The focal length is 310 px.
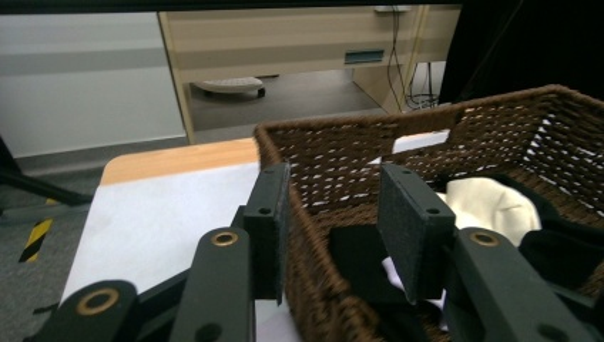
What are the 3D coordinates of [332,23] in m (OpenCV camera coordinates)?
(0.142, -0.655, 1.371)

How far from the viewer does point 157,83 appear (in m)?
1.277

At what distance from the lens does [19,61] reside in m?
1.089

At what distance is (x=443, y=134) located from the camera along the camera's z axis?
0.370 meters

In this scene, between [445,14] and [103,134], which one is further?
[445,14]

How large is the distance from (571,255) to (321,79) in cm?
208.2

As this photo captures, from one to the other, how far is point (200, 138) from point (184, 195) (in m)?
1.240

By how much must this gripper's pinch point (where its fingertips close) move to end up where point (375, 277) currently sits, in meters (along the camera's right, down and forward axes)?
(0.054, 0.085, 0.153)

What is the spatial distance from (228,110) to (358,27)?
2.768 feet

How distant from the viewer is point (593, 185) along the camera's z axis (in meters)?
0.353

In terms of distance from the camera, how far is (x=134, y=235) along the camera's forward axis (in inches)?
12.69

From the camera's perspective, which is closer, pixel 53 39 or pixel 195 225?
pixel 195 225

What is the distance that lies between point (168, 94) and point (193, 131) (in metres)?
0.209

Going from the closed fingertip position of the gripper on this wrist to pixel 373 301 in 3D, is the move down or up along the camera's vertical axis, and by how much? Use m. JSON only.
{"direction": "down", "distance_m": 0.095}

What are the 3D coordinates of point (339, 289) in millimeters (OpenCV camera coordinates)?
(19, 59, 151)

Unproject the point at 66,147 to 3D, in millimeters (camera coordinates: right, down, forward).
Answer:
(-1012, -99, 1319)

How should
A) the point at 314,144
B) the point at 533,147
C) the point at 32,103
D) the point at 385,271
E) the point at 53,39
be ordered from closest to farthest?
the point at 385,271 → the point at 314,144 → the point at 533,147 → the point at 53,39 → the point at 32,103

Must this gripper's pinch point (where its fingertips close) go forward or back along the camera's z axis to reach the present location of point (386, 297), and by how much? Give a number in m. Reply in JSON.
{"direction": "forward", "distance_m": 0.131}

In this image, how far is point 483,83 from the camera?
1.366 meters

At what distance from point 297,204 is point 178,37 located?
1260mm

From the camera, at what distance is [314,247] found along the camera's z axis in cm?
17.3

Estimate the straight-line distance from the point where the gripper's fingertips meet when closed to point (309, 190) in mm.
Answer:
221

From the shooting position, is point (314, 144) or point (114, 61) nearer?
point (314, 144)

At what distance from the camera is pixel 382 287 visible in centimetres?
25.5

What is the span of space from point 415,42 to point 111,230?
160.9cm

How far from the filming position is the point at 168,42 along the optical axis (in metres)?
1.202

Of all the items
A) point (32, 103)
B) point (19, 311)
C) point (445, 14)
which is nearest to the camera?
point (19, 311)
